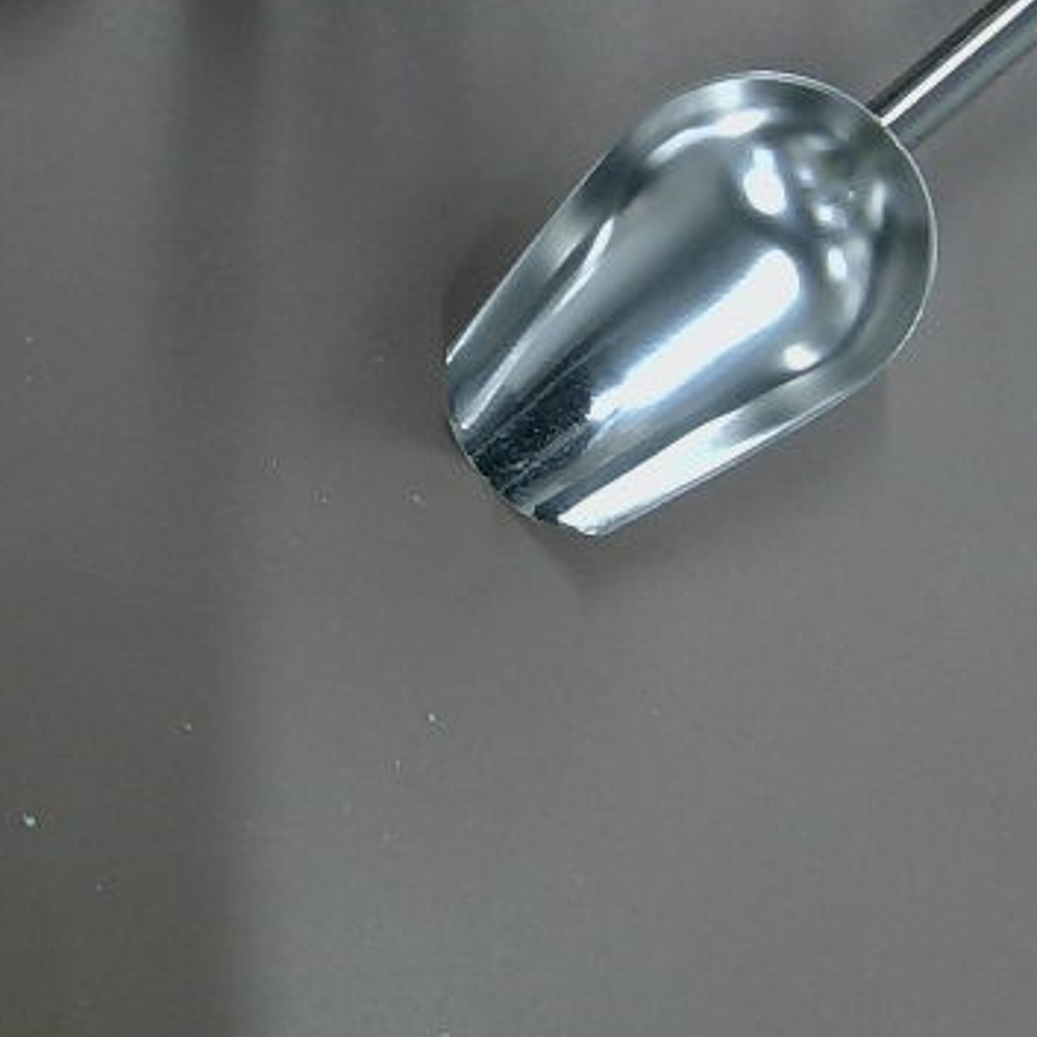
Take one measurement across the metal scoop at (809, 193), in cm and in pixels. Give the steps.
Real size ≈ 8.6 cm
Opposite edges: (704, 88), (922, 306)
Size in pixels = √((922 - 704)² + (306 - 88)²) = 308 px
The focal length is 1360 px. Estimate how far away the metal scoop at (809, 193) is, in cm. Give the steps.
Depth = focal length · real size / size in pixels = 1360 · 8.6 / 308 = 38.0 cm
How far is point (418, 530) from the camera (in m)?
0.40
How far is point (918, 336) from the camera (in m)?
0.42
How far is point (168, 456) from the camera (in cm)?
40.4
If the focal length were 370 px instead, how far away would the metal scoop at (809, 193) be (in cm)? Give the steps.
Depth = focal length · real size / size in pixels = 370 · 8.6 / 308 = 10.3 cm
